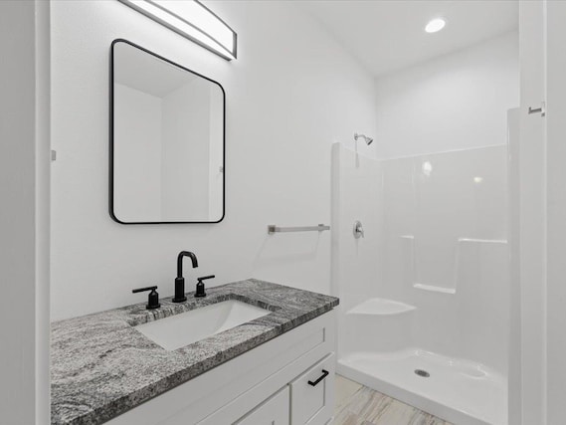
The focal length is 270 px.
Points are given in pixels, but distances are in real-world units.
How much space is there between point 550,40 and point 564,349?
83 centimetres

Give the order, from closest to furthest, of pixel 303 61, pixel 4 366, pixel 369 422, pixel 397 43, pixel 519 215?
pixel 4 366
pixel 519 215
pixel 369 422
pixel 303 61
pixel 397 43

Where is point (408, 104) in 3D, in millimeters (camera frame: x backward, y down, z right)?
(-2535, -1036, 1203)

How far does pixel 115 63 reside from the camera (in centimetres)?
97

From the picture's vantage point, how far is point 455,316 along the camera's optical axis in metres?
2.10

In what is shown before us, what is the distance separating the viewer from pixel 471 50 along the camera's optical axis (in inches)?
86.4

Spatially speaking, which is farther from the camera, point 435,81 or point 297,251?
point 435,81

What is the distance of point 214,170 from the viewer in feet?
4.14

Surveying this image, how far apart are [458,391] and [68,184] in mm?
2372

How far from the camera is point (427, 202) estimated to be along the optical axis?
2302 mm

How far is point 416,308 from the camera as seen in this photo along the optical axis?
228 centimetres

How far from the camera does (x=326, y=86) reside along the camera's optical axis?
204 cm

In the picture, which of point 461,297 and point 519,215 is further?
point 461,297

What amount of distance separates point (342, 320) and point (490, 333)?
3.56 ft

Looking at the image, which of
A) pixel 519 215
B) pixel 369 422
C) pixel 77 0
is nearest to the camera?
pixel 77 0

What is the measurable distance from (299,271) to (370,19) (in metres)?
1.85

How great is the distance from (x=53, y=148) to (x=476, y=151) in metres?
2.55

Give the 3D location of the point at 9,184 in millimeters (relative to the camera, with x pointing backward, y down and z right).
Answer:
(-282, -28, -272)

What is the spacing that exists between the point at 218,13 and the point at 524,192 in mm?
1596

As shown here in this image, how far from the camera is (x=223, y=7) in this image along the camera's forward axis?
4.34ft

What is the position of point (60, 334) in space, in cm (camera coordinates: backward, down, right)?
(-76, 33, -60)

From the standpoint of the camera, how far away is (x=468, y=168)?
211 cm

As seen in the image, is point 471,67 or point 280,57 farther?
point 471,67
